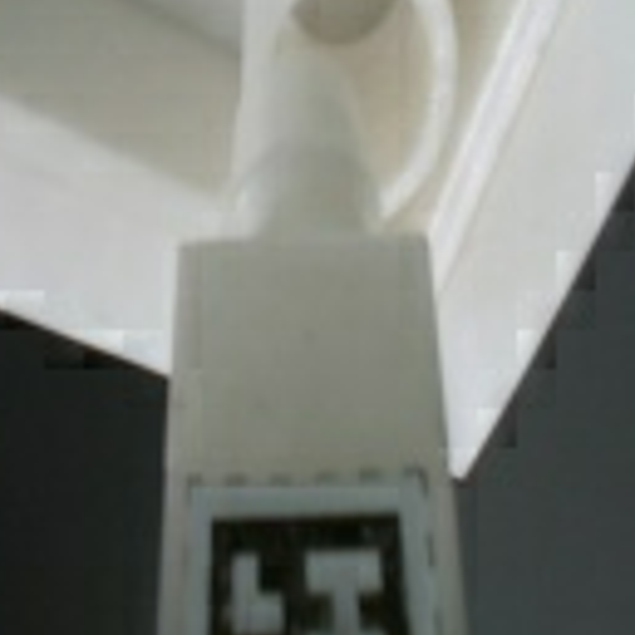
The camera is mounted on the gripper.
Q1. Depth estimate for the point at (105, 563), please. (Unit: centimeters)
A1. 20.8cm.

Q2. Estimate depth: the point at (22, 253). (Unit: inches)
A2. 4.9in.

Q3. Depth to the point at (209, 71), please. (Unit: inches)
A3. 5.4in.

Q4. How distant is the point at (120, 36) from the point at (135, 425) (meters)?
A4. 0.071m.

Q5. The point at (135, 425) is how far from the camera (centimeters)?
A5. 18.7cm.

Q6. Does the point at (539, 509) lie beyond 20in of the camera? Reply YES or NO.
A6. NO.

